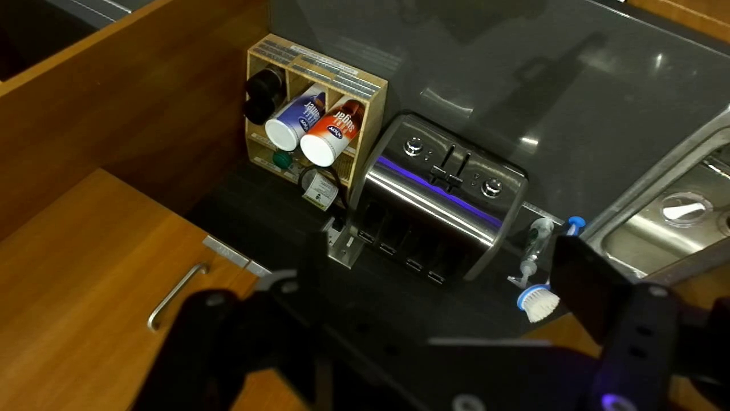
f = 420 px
Camera-to-spot at pixel (x=621, y=335) range? (in inches) A rough figure will do. Format: JSON
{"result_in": 4}
Estimate the distance between the camera and the silver bar handle near (x=170, y=295). (in inches) A rough figure will do. Format: JSON
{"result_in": 23}
Quick one: the spot at pixel (x=137, y=271) nearer the lens than the silver toaster oven near (x=445, y=188)? Format: JSON
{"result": true}
distance from camera to the spot at pixel (x=237, y=23)? (in inches) A rough figure will do. Format: JSON
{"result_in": 31}
Would you say the spot at pixel (x=392, y=180) sits under 70 inches away from the camera? Format: JSON
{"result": true}
The silver toaster oven near (x=445, y=188) and the silver bar handle near (x=170, y=295): distance? (in inches) A rough figure will do. Format: JSON
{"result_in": 20}
Check whether the distance from the camera to the spot at pixel (x=421, y=129) exceeds 62 inches. Format: JSON
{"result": false}
Depth to the spot at pixel (x=365, y=92), please. (in inches) A rough figure will do. Format: JSON
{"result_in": 32}
